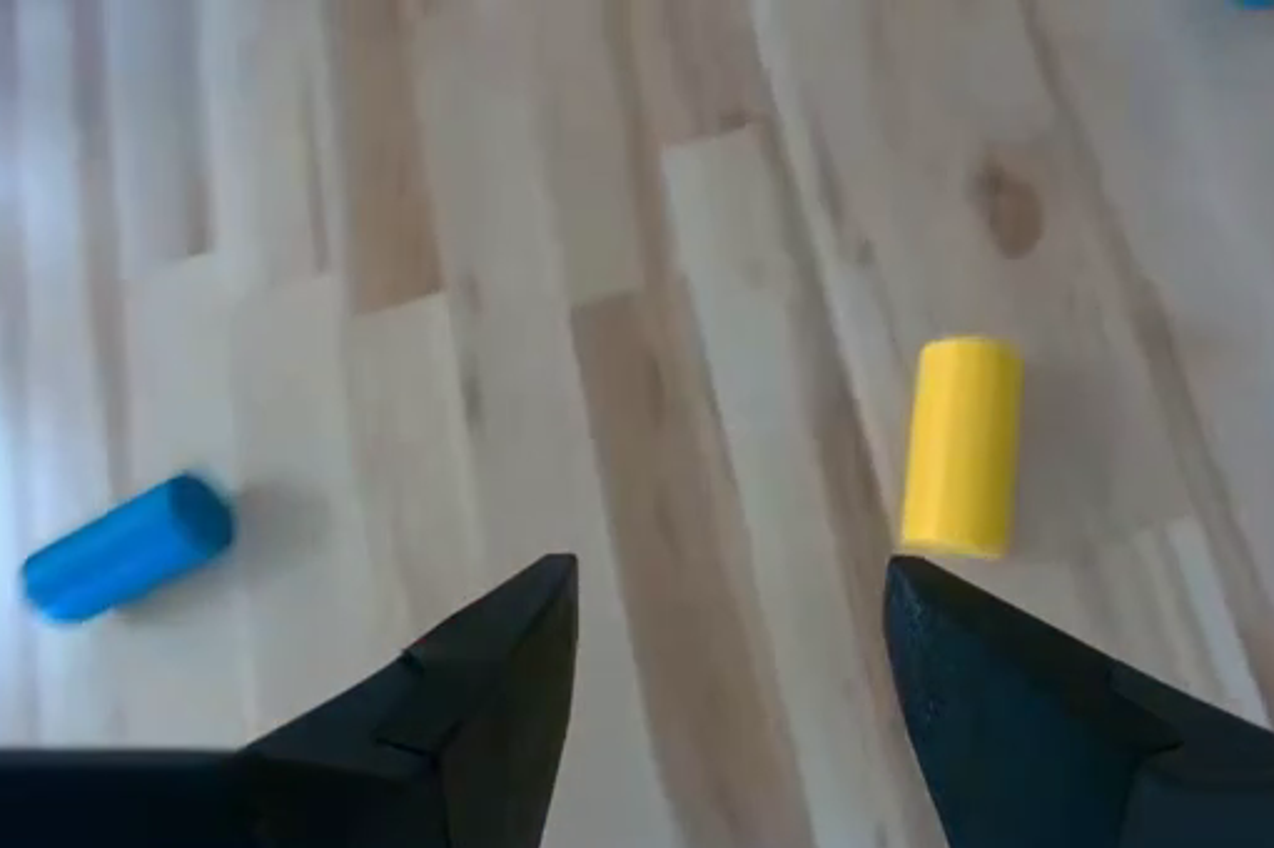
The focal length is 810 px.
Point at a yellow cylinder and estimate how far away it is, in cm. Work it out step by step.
Pixel: (968, 382)
Opposite edges: (952, 551), (975, 338)
Span in the image = √((975 - 952)² + (551 - 338)²) = 214 px
True span ≈ 6.1 cm
Depth = focal length × true span / span in the image = 810 × 6.1 / 214 = 23.1 cm
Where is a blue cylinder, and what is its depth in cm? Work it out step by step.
Pixel: (163, 532)
Opposite edges: (107, 511), (149, 591)
Span in the image = √((149 - 107)² + (591 - 511)²) = 90 px
True span ≈ 3.0 cm
Depth = focal length × true span / span in the image = 810 × 3.0 / 90 = 27.0 cm
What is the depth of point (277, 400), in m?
0.297
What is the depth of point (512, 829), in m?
0.073
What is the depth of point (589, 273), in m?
0.285
